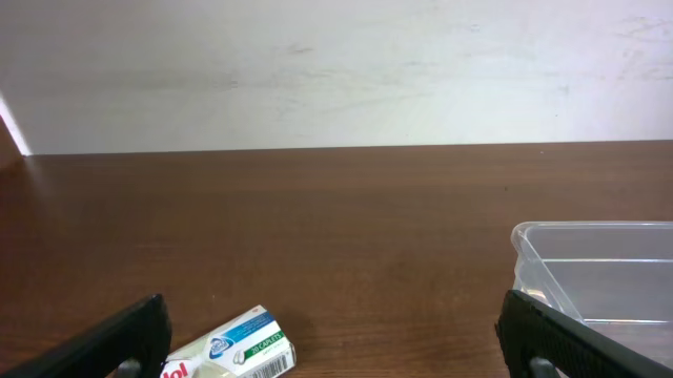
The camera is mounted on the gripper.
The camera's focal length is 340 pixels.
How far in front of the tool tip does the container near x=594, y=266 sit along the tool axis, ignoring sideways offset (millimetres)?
140 mm
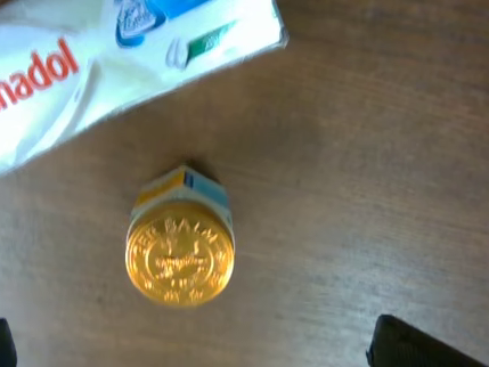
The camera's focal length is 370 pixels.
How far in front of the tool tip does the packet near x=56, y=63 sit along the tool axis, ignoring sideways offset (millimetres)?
61 mm
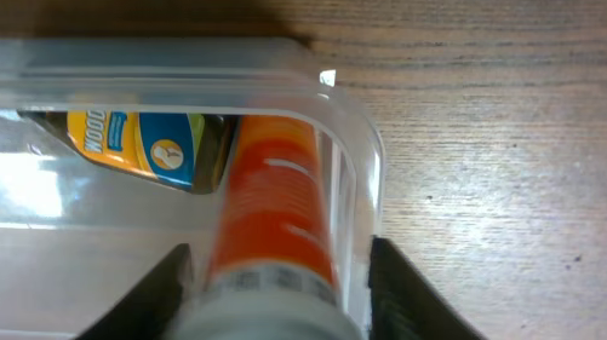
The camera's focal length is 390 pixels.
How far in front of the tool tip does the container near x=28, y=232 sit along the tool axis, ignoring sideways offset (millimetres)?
117 mm
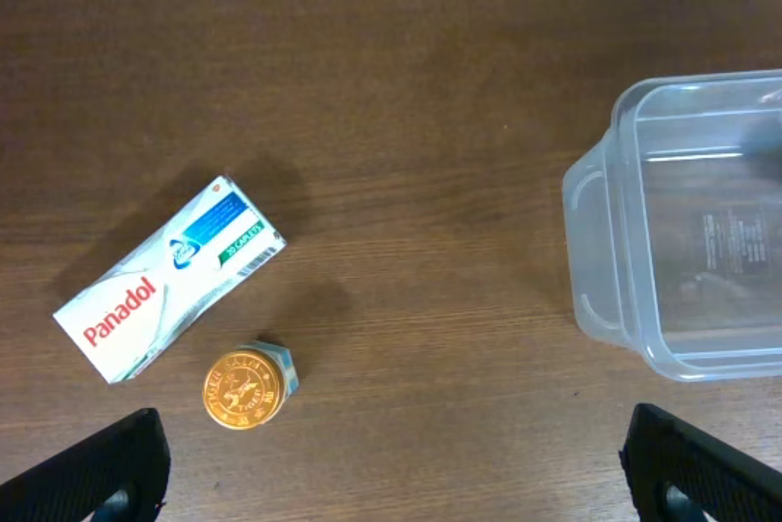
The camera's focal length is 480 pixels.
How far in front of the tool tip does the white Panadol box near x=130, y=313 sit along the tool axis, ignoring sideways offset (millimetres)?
145 mm
